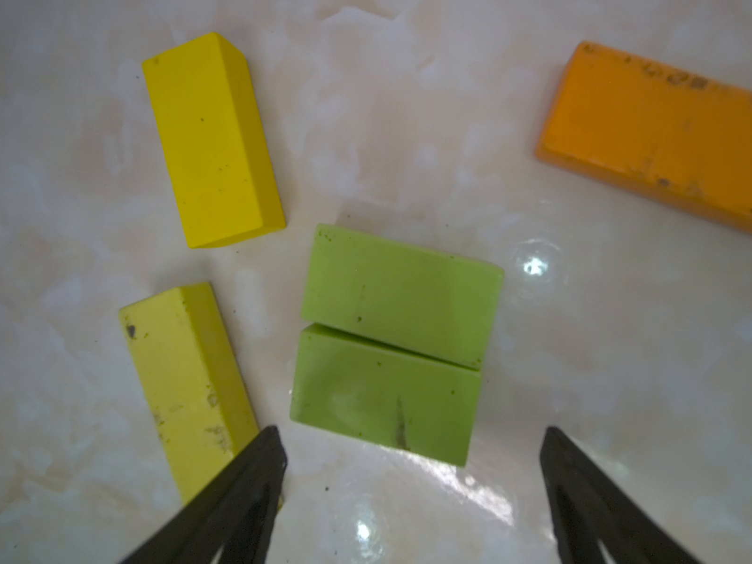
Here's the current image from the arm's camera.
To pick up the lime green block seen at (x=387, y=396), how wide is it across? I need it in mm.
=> 30
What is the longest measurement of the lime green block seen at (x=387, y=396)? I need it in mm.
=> 60
